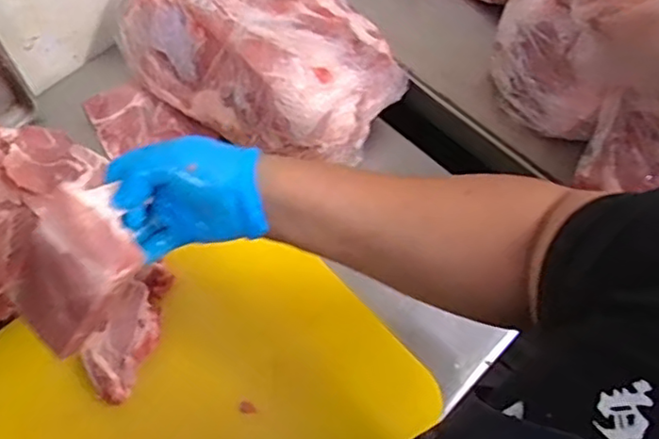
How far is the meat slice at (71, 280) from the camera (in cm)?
47.7
